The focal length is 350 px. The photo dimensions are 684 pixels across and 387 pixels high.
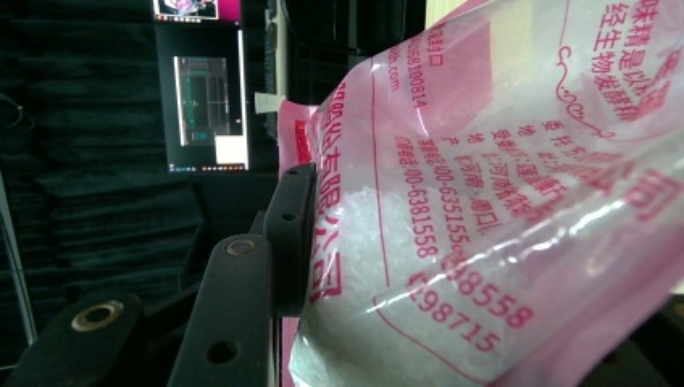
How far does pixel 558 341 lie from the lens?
6.2cm

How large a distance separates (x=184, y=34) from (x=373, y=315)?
176.8cm

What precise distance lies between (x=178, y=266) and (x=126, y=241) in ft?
1.066

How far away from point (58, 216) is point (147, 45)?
1081 mm

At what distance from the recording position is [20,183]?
6.209ft

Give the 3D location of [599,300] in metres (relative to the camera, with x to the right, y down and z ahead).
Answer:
(0.046, 0.019, 0.062)

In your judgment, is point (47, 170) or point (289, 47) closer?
point (289, 47)

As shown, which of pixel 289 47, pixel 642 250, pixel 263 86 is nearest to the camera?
pixel 642 250

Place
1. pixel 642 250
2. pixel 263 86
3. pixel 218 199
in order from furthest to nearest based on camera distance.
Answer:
pixel 218 199, pixel 263 86, pixel 642 250

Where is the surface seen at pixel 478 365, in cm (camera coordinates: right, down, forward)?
(2.5, 3.1, 6.3)

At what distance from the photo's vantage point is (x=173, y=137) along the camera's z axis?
160.9 cm

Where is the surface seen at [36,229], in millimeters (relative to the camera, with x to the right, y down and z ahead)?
(-1713, 209, 1951)

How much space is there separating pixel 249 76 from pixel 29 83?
121.2 centimetres

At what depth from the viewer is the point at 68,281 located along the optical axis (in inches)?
79.65

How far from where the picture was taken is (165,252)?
80.85 inches

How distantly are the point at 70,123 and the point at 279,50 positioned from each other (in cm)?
139.5

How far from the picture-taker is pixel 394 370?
0.219ft

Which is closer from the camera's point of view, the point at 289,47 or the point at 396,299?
the point at 396,299

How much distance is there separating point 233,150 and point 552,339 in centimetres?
170.1

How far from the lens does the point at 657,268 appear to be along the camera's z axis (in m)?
0.061

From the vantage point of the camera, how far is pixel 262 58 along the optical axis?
5.220 ft

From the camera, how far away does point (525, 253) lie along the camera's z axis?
66 mm

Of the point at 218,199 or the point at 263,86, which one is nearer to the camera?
the point at 263,86
